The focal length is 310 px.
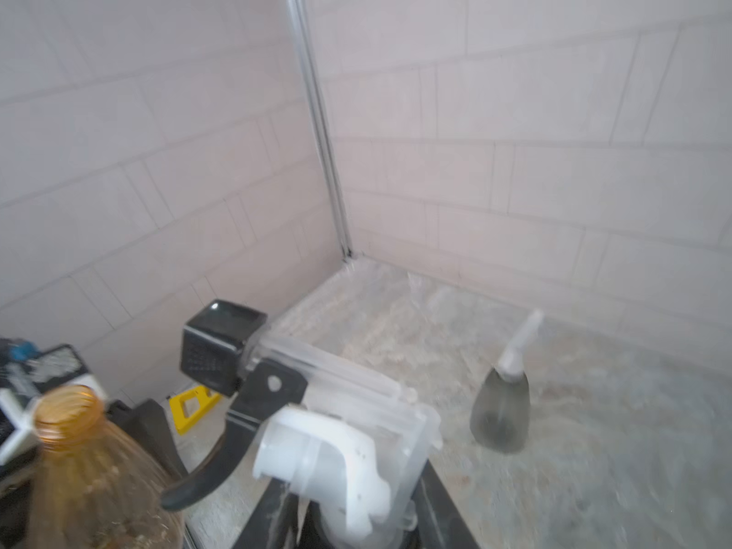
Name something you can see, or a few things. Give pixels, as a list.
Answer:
- black nozzle (222,346)

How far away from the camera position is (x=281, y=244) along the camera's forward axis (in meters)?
0.869

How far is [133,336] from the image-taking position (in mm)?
648

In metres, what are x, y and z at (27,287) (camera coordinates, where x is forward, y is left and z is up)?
(0.508, 0.590, -0.021)

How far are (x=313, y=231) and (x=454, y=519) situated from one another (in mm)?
908

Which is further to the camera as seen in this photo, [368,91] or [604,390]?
[368,91]

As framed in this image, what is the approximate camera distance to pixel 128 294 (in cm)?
62.3

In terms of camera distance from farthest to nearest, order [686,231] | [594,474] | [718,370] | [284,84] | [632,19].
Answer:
[284,84] → [718,370] → [686,231] → [594,474] → [632,19]

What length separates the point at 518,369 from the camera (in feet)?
1.298

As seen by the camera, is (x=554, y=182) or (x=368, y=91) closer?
(x=554, y=182)

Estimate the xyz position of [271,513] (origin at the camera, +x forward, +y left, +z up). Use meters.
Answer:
(0.066, 0.021, -0.051)

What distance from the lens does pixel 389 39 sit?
2.023ft

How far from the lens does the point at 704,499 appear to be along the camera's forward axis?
0.401 m

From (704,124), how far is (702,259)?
177 mm

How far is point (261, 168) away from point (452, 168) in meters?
0.454

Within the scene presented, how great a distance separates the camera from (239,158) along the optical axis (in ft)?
2.361

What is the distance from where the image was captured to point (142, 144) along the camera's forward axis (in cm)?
58.2

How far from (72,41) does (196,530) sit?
745mm
